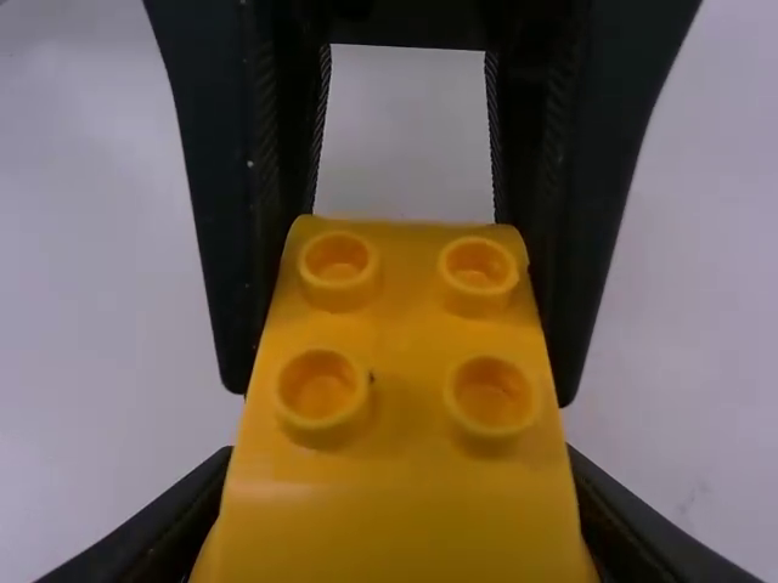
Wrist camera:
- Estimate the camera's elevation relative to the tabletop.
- 10.4 cm
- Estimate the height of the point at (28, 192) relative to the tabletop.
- 0.0 cm
